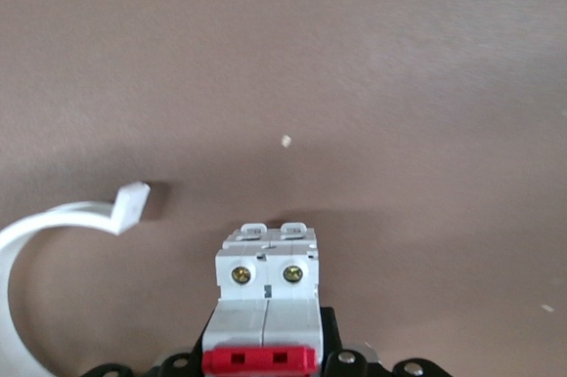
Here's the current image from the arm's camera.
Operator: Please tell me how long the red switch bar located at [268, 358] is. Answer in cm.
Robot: My estimate is 3.3 centimeters.
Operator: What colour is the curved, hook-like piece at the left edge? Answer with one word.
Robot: White
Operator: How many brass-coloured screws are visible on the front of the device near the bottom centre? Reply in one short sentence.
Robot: There are two brass-coloured screws.
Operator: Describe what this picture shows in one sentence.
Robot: A white circuit breaker with a red switch bar sits on a black mount in front of a plain brownish surface, with a curved white piece at the left.
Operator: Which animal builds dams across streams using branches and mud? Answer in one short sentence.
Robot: Beavers build dams across streams.
